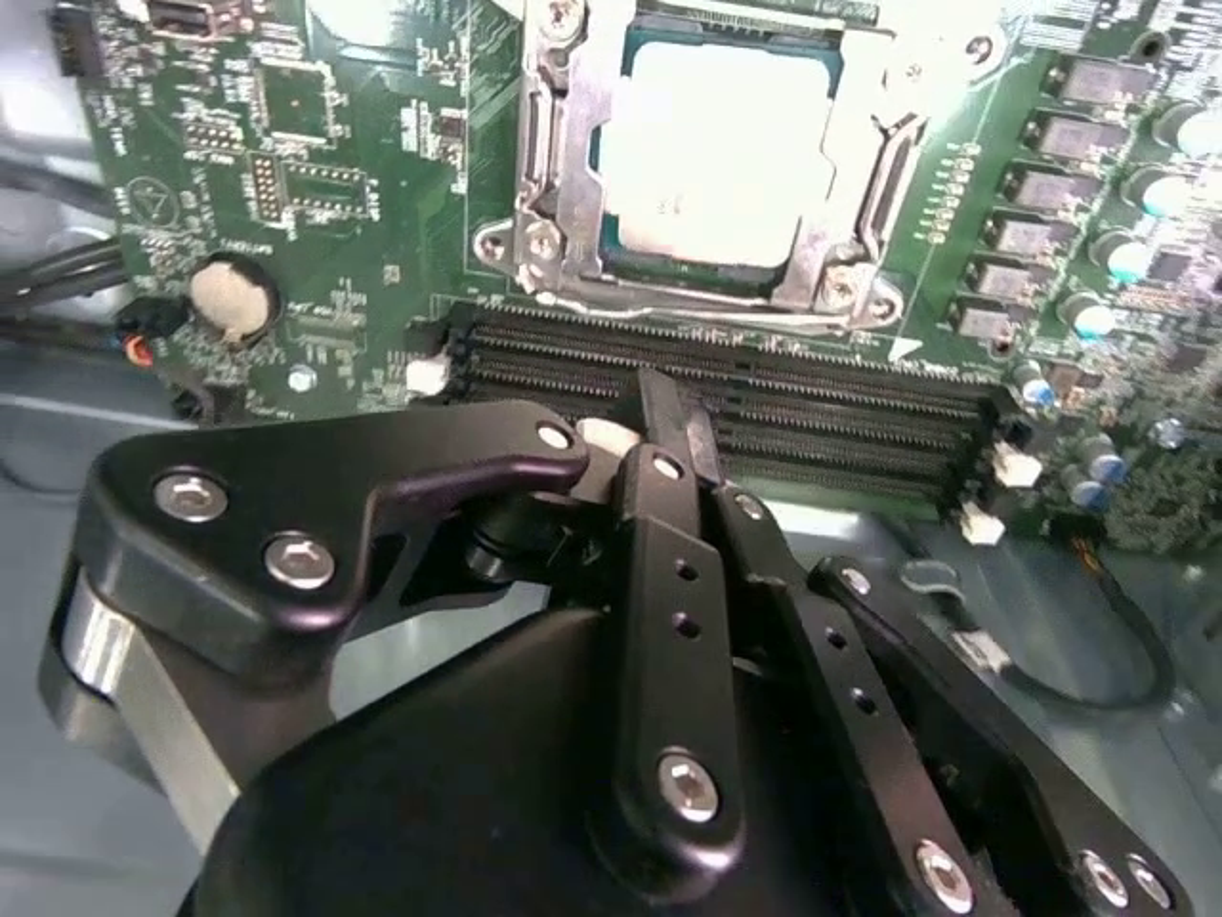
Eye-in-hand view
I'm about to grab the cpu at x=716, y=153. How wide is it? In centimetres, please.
4.8 cm
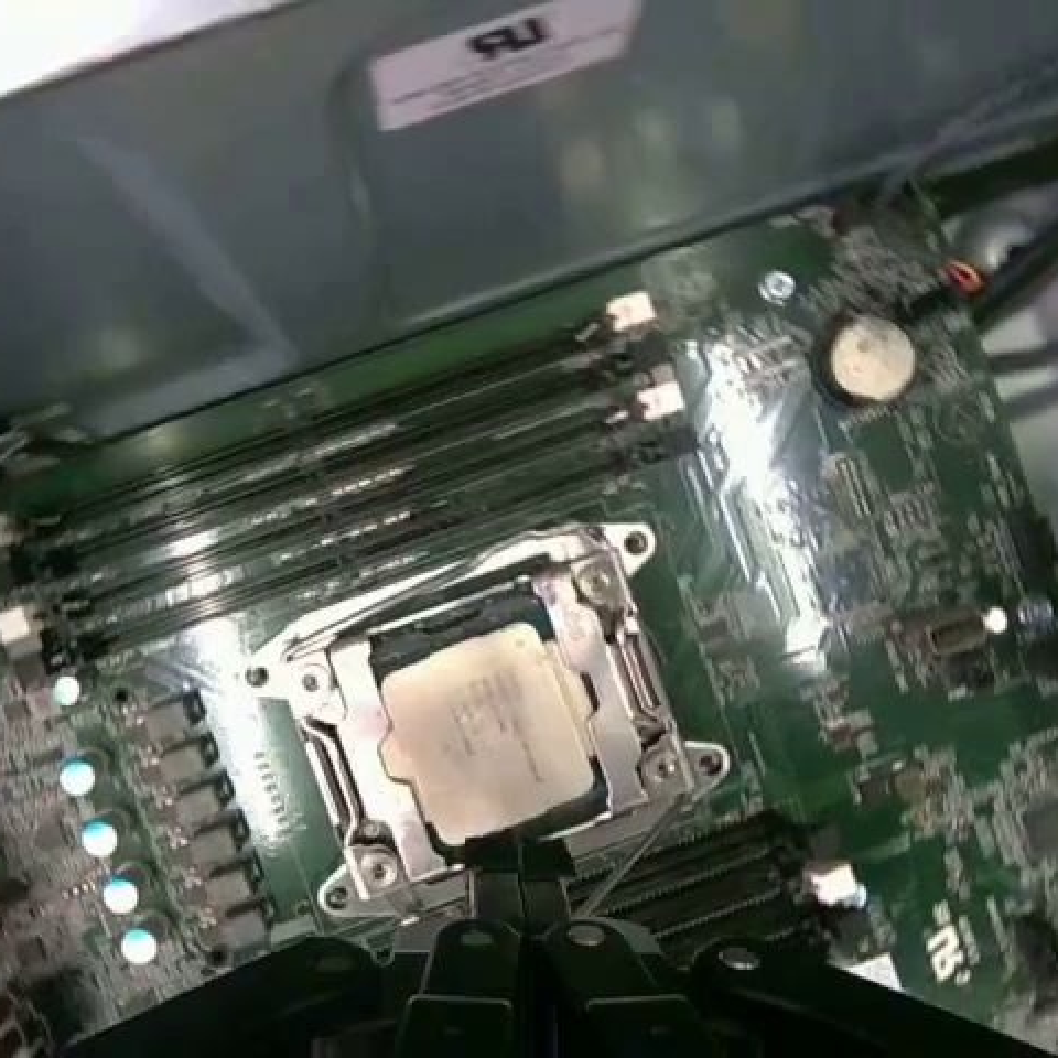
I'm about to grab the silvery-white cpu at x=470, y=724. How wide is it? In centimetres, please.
4.9 cm
